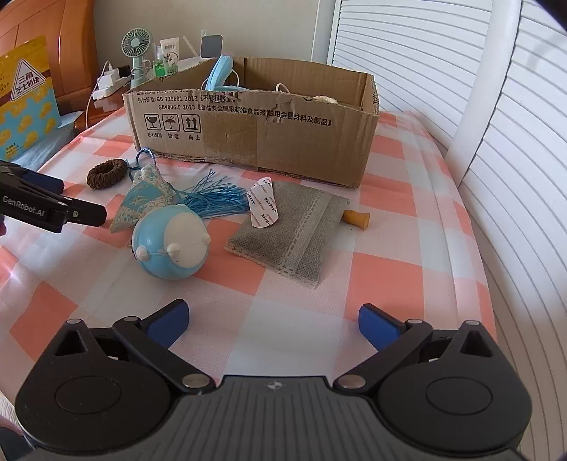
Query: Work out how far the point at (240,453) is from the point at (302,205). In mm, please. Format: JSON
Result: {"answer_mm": 177}
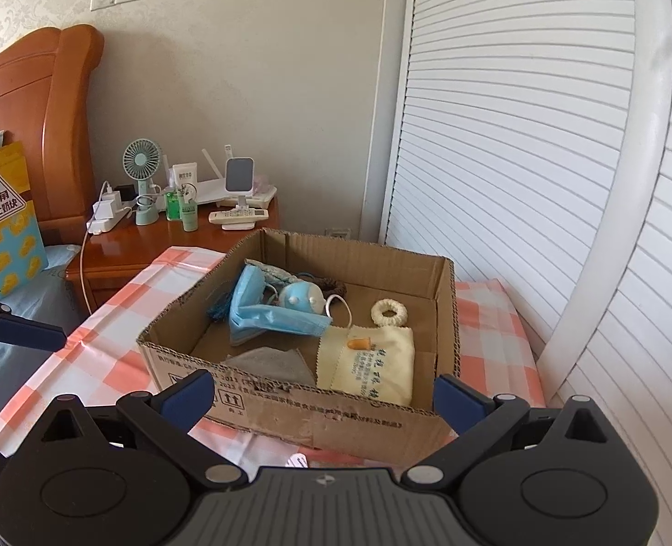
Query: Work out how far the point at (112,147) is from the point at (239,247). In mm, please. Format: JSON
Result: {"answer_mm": 771}
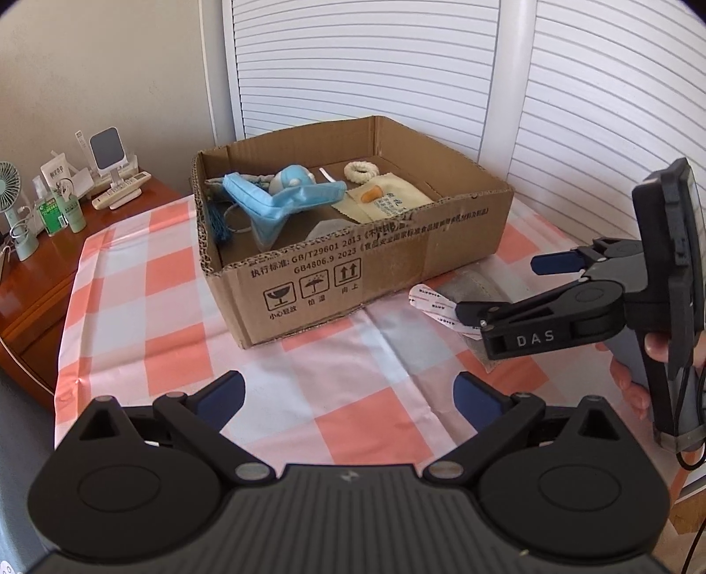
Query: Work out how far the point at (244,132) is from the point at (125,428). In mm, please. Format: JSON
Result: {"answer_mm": 1006}
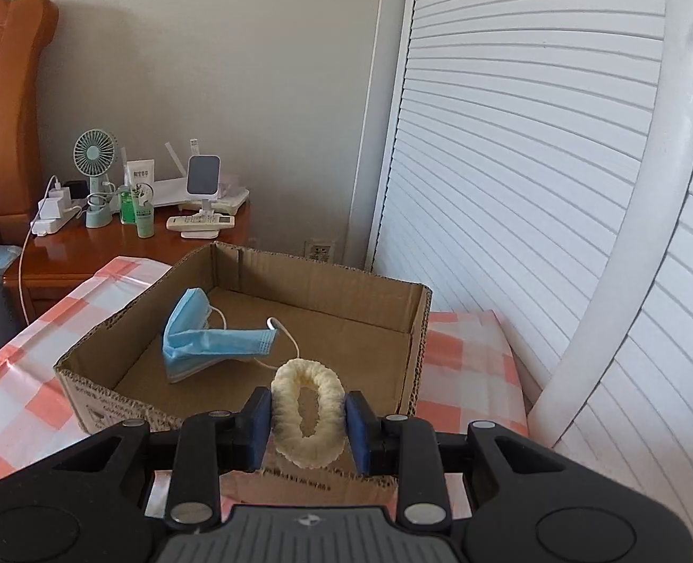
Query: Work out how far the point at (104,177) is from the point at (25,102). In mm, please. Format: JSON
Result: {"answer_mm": 278}
